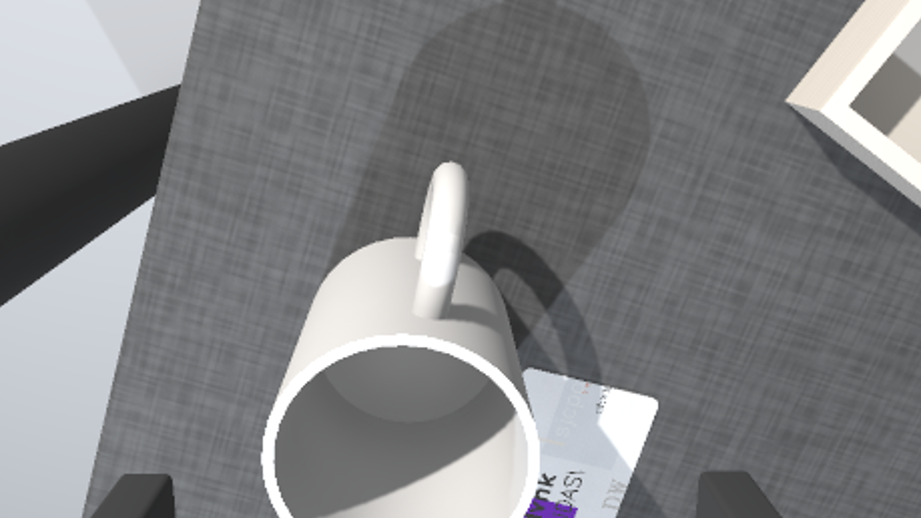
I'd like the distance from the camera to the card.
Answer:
About 33.9 cm.
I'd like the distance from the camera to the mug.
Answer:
About 32.5 cm.
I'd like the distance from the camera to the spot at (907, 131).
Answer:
About 29.7 cm.
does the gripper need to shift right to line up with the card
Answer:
Yes.
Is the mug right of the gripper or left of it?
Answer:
Left.
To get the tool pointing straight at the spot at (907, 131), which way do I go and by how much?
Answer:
Right by 16.1 cm and up by 5.0 cm.
